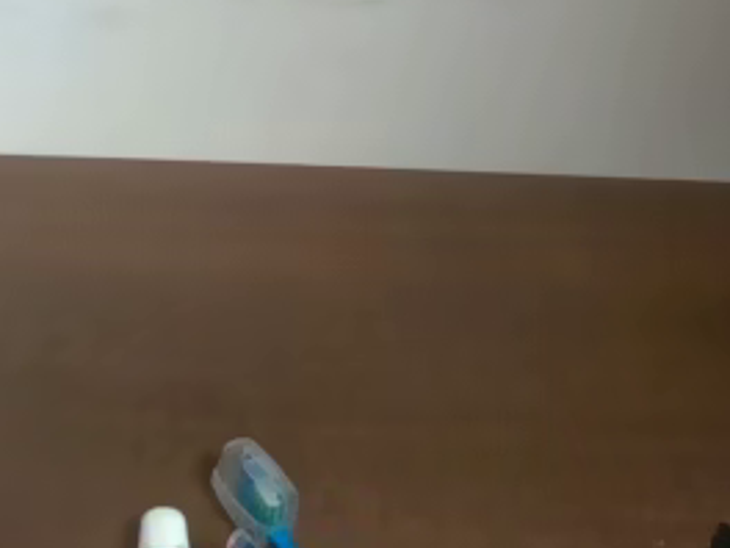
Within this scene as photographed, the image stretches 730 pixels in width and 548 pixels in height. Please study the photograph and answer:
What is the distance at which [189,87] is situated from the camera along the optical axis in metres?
0.594

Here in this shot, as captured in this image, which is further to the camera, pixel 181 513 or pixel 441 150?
pixel 441 150

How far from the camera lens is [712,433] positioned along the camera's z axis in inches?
16.48

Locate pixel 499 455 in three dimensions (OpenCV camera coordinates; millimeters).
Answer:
(53, 74, 384)

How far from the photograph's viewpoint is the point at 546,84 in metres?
0.628

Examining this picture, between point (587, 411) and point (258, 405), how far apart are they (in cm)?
14.6

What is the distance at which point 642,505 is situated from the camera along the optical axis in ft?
1.220

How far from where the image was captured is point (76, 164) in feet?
1.953

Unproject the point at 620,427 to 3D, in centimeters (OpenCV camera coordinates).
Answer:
(10.8, 6.6, 41.4)

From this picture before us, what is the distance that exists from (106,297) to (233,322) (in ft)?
0.228

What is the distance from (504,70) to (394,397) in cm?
29.2

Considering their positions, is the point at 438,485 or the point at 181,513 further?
the point at 438,485

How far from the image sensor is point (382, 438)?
0.385 m

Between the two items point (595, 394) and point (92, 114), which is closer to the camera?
point (595, 394)

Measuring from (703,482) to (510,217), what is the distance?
0.243m

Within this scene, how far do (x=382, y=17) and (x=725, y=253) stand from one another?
0.252 meters

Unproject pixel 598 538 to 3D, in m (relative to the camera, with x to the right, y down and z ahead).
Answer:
(0.084, 0.097, 0.351)

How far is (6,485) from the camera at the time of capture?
328 millimetres

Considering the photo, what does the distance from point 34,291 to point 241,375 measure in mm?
126

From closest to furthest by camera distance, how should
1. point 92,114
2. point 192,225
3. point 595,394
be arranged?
1. point 595,394
2. point 192,225
3. point 92,114

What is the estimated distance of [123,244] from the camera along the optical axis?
19.84 inches

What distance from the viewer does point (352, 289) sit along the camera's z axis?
1.607ft

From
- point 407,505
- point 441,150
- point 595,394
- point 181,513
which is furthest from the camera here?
point 441,150
